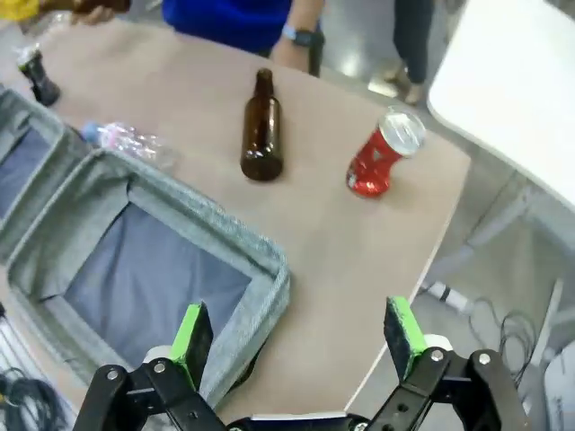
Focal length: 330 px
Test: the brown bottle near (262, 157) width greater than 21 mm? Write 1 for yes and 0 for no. 1
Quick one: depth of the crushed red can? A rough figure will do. approx. 299 mm
